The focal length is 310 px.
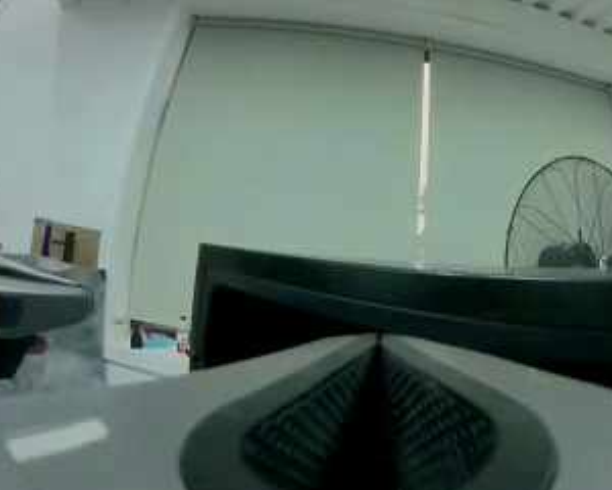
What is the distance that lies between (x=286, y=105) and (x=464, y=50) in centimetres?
131.6

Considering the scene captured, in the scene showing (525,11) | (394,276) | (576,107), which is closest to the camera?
(394,276)

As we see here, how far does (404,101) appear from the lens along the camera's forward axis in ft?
5.626

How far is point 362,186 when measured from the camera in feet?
5.693

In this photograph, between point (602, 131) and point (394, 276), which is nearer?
point (394, 276)

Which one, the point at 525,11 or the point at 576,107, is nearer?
the point at 525,11

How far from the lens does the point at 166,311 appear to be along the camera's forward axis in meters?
1.838

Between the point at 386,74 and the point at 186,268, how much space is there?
171.6 centimetres

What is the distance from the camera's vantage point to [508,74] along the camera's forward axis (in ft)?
5.386

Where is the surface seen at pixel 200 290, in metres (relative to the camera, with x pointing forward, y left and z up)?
(0.245, 0.081, -0.036)

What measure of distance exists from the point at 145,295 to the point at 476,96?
2439mm

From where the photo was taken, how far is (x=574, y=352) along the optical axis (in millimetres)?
97

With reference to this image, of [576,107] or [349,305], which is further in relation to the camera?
[576,107]

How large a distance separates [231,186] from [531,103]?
2.108m

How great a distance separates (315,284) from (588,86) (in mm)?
2876

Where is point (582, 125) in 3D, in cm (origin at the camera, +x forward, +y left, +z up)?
(156.9, -202.0, 82.4)

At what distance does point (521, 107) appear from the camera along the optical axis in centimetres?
162.8

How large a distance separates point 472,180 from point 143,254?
6.716 ft

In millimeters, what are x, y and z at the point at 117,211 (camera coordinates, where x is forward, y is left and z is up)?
(1678, 1066, 154)

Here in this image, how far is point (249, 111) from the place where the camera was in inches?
71.45

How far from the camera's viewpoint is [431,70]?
5.580 feet

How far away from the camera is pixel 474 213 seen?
5.458ft

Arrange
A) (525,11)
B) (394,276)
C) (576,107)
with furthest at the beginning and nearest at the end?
(576,107) > (525,11) > (394,276)
